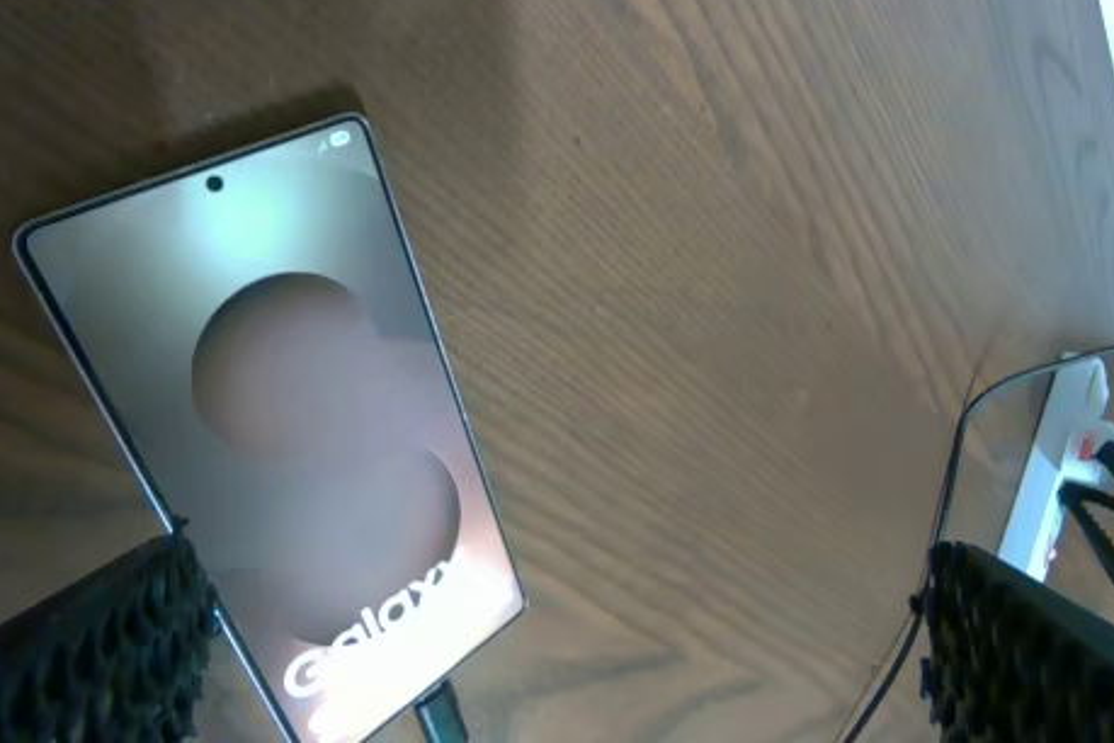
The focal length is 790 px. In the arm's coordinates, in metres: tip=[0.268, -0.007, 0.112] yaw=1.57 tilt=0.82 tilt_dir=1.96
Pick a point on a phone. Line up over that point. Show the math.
Phone: pixel (226, 280)
Where the gripper would land: (223, 393)
Gap right in the image ≈ 0.002 m
Gap up in the image ≈ 0.026 m
Image right, in the arm's axes = (cos(yaw), sin(yaw)) = (cos(1.57), sin(1.57)) = (0.001, 1.000)
Image up, in the arm's axes = (-sin(yaw), cos(yaw)) = (-1.000, 0.001)
Move = gap right × image right + gap up × image up = 0.002 × (0.001, 1.000) + 0.026 × (-1.000, 0.001) = (-0.026, 0.002) m
New position = tip + move = (0.268, -0.007) + (-0.026, 0.002) = (0.242, -0.005) m
Length of the move = √((-0.026)² + 0.002²) = 0.026 m
Already lined up (within 0.02 m)? 0.026 ≥ 0.02, so no
